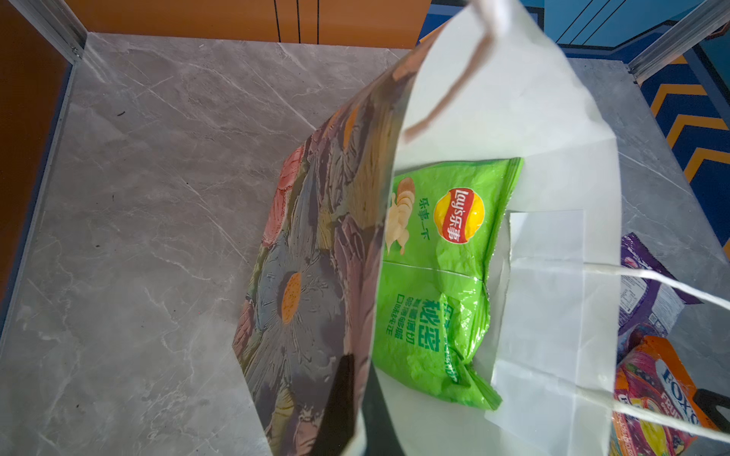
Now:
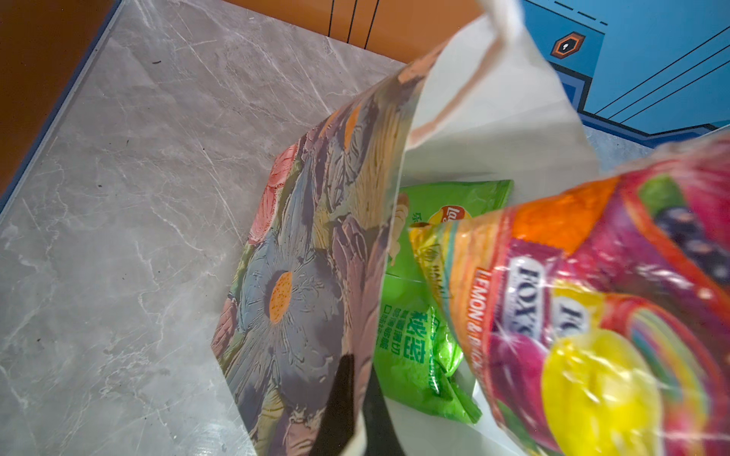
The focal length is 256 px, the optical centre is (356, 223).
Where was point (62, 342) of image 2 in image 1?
[100, 401]
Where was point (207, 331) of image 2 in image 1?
[234, 353]
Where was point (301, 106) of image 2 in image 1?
[270, 117]
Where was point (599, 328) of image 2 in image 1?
moved
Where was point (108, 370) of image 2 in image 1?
[150, 416]
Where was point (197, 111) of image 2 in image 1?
[171, 149]
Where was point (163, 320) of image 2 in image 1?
[190, 355]
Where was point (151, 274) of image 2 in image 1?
[168, 315]
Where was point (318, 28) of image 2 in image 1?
[267, 37]
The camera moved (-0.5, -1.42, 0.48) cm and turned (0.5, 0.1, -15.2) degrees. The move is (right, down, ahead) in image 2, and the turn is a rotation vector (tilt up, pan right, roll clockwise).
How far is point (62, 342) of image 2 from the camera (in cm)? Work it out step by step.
In image 1: (100, 401)
Lens distortion: small, but non-square pixels can throw off triangulation
Estimated depth ≈ 28.0 cm
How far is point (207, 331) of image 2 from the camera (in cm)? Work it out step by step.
In image 1: (234, 353)
Lens distortion: small, but non-square pixels can throw off triangulation
Estimated depth ≈ 31.3 cm
